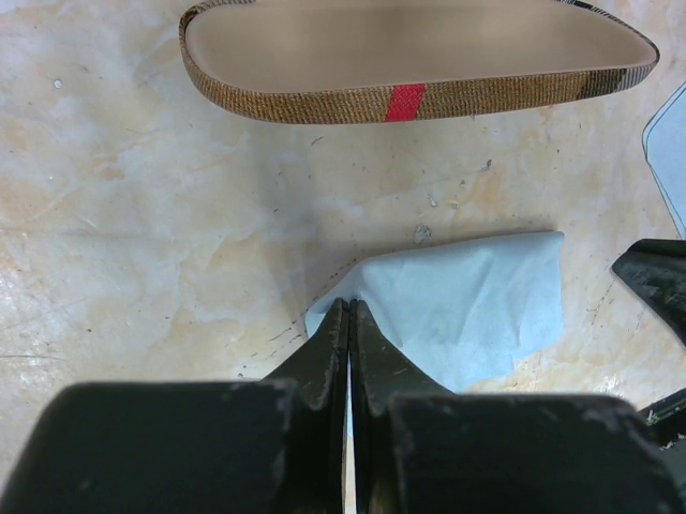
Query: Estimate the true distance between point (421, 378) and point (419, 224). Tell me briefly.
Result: About 11.1 cm.
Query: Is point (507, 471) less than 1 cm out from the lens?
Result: no
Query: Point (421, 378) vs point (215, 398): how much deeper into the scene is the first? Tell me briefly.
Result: Roughly 4.8 cm farther from the camera.
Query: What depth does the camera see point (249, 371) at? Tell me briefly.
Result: About 17.3 cm.
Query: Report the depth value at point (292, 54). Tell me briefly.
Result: About 14.7 cm from the camera.
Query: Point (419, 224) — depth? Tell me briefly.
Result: About 18.4 cm.
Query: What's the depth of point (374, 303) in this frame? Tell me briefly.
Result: Close to 17.9 cm.
